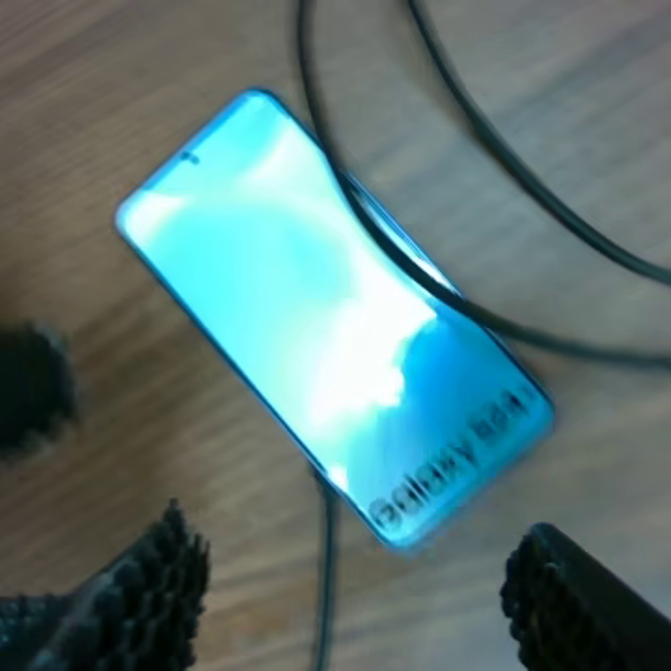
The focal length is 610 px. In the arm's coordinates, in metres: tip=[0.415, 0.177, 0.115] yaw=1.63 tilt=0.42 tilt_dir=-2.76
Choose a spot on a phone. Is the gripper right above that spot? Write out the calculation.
Phone: pixel (399, 392)
Spot straight below the gripper: (419, 427)
Error right in the image ≈ -0.007 m
Error up in the image ≈ 0.012 m
Image right, in the arm's axes = (cos(yaw), sin(yaw)) = (cos(1.63), sin(1.63)) = (-0.059, 0.998)
Image up, in the arm's axes = (-sin(yaw), cos(yaw)) = (-0.998, -0.059)
Move = error right * image right + error up * image up = -0.007 * (-0.059, 0.998) + 0.012 * (-0.998, -0.059) = (-0.012, -0.008) m
Goal = tip + move = (0.415, 0.177) + (-0.012, -0.008) = (0.403, 0.169) m
Length of the move = sqrt((-0.012)^2 + (-0.008)^2) = 0.014 m
Lined up (within 0.02 m)? 0.014 < 0.02, so yes
